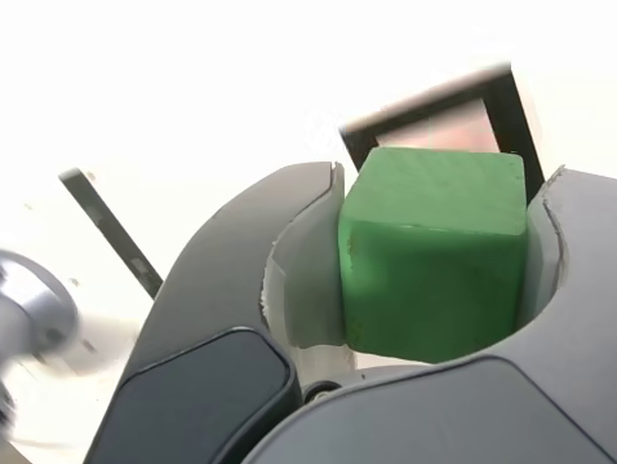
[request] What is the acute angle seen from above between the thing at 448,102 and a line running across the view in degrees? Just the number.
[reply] 26
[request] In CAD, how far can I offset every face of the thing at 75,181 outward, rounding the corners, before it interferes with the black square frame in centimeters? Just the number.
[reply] 17.2
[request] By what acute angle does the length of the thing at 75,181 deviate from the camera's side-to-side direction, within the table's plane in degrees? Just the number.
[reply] 62
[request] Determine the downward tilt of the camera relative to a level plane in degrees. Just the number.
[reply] 55
